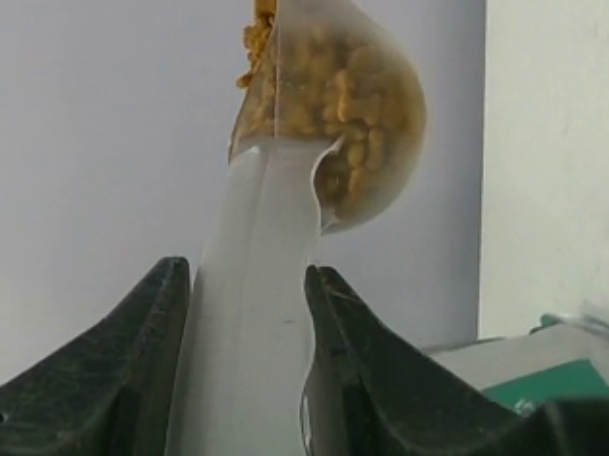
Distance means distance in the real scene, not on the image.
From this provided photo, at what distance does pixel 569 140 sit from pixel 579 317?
0.141 m

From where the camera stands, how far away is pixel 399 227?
87.1cm

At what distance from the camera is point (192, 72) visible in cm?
80.6

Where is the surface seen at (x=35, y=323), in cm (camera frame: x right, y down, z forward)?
(-29.7, 10.6, 83.3)

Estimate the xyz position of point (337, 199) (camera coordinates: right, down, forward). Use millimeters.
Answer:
(7, -6, 159)

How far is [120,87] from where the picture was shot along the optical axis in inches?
31.43

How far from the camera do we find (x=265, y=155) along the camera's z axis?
151 millimetres

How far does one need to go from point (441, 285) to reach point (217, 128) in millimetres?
313

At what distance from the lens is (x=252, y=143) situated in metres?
0.154

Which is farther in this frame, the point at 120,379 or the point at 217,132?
the point at 217,132

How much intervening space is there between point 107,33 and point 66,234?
222 millimetres

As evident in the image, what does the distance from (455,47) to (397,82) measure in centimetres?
70.4

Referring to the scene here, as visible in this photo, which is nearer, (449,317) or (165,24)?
(165,24)

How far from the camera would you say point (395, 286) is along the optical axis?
2.902ft

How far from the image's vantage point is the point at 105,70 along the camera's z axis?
2.601ft

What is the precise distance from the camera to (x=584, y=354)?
0.519 m

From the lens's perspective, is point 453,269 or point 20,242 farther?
point 453,269

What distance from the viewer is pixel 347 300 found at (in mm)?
121

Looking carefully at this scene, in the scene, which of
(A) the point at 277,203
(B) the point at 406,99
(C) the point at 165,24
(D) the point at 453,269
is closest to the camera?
(A) the point at 277,203

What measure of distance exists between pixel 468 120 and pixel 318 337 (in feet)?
2.550

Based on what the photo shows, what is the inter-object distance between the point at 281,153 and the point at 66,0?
27.72 inches

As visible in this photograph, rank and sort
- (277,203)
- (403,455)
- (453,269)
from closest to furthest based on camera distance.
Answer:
(403,455) → (277,203) → (453,269)

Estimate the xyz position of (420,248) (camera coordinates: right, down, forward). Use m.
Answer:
(0.131, 0.022, 0.879)
